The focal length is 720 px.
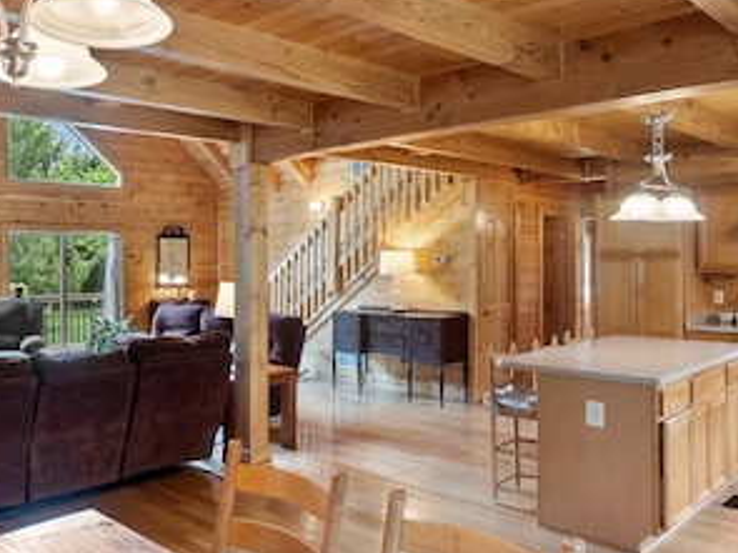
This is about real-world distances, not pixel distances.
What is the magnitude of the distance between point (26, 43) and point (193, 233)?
928 centimetres

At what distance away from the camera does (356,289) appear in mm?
8604

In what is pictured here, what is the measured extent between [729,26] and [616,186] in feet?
14.8

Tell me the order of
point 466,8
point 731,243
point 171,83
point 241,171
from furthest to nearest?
point 731,243 > point 241,171 > point 171,83 > point 466,8

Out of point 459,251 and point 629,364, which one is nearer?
point 629,364

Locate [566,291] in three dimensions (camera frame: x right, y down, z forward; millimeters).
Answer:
(2357, 186, 9430)

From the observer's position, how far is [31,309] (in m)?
7.75

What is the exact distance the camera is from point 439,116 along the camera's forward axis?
4.26 m

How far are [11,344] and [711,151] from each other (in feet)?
23.5

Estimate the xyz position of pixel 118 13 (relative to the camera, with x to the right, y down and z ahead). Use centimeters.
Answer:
(-58, -60, 160)

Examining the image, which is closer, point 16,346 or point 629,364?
point 629,364

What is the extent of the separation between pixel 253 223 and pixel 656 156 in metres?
2.60

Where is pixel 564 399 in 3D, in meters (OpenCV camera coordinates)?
(1.04, 0.68, 4.20)

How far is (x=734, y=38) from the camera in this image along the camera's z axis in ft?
10.7

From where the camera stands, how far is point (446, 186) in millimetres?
7969

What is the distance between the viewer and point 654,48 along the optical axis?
3471 mm

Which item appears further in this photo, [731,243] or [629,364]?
[731,243]

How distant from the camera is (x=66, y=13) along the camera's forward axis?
156cm

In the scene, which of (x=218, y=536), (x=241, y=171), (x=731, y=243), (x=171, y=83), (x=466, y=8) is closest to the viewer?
(x=218, y=536)

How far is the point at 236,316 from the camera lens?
523 centimetres

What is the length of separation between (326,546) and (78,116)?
3528 mm

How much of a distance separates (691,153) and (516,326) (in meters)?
2.53

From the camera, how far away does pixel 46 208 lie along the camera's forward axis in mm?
8983
